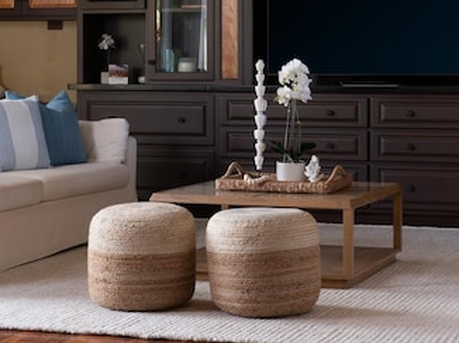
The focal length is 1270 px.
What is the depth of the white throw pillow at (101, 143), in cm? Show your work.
Edge pixels: (80, 130), (129, 130)
Actual span: about 26.9 cm
Apparent span = 129 - 80 = 49 px
Distance from the camera = focal length * actual span / apparent span = 1270 * 26.9 / 49 = 697.2 cm
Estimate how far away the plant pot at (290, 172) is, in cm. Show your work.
Edge pixels: (275, 171), (304, 171)
Actual span: about 13.2 cm
Apparent span = 304 - 275 = 29 px
Distance from the camera = focal length * actual span / apparent span = 1270 * 13.2 / 29 = 578.1 cm
